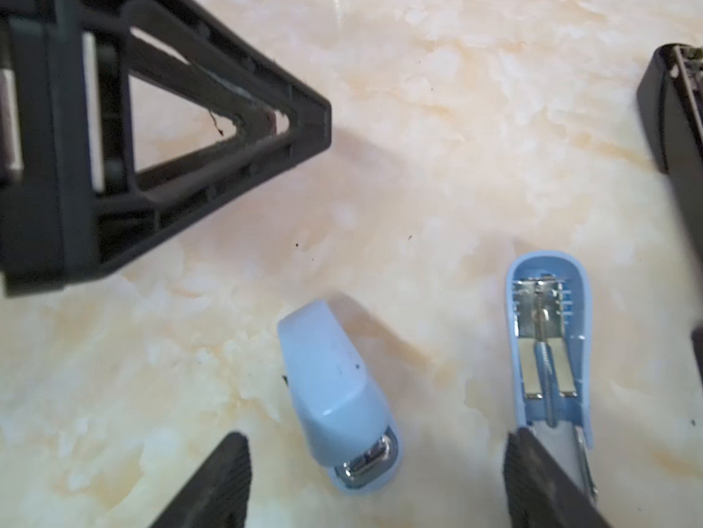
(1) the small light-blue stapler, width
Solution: 0.024m
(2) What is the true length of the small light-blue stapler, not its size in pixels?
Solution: 0.065m
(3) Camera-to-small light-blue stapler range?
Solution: 0.115m
